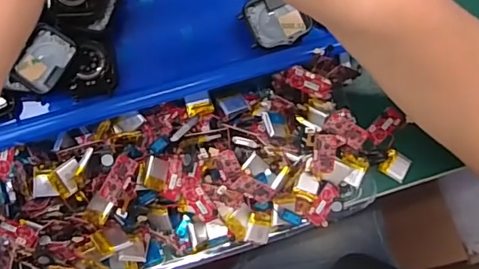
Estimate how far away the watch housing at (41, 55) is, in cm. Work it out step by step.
Endpoints: (56, 29), (18, 91)
True size ≈ 4.8 cm
Apparent size = √((56 - 18)² + (91 - 29)²) = 73 px
Focal length ≈ 490 px
Depth = focal length × true size / apparent size = 490 × 4.8 / 73 = 32.2 cm
